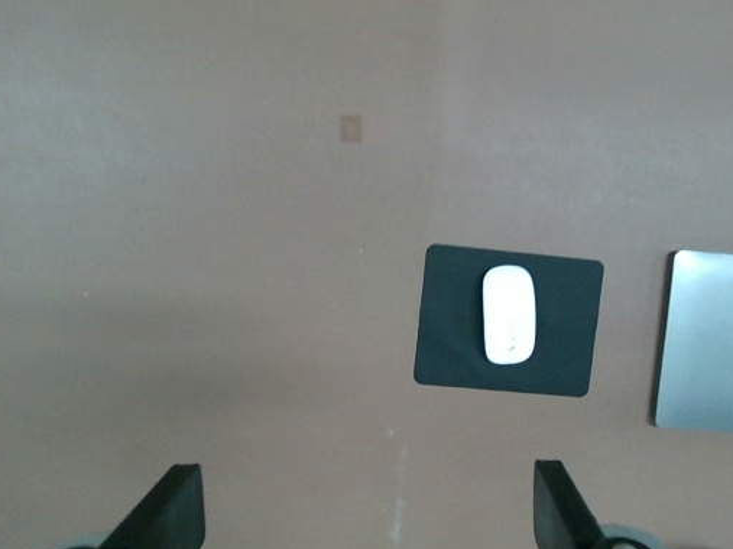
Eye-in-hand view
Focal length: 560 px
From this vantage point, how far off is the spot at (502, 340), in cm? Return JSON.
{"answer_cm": 63.9}
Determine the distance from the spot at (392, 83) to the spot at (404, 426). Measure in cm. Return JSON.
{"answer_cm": 39.2}
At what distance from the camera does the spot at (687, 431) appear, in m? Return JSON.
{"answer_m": 0.653}
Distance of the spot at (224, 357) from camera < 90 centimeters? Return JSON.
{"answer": true}
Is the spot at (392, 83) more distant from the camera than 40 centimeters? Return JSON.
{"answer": true}
